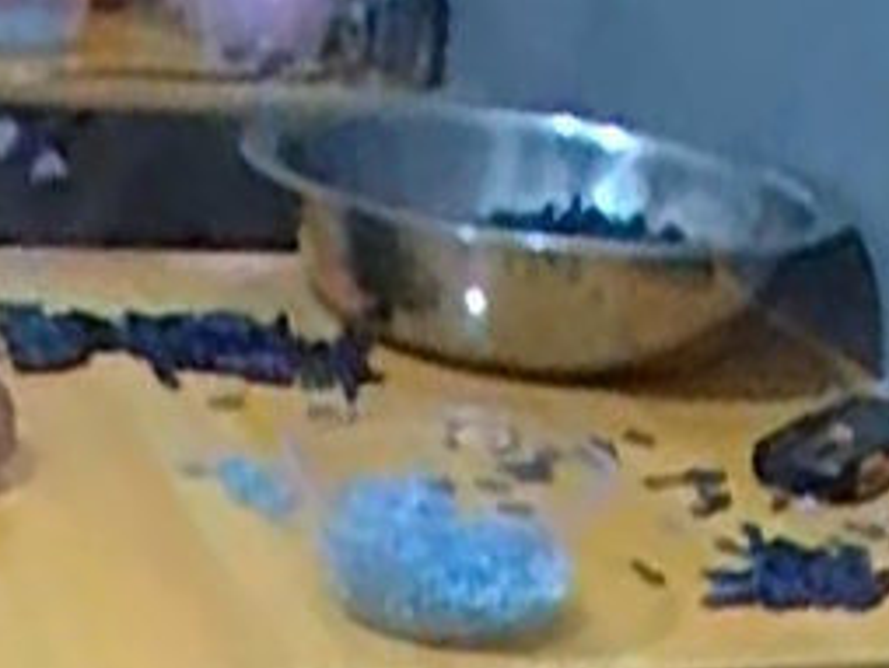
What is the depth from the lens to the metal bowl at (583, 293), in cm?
135.3
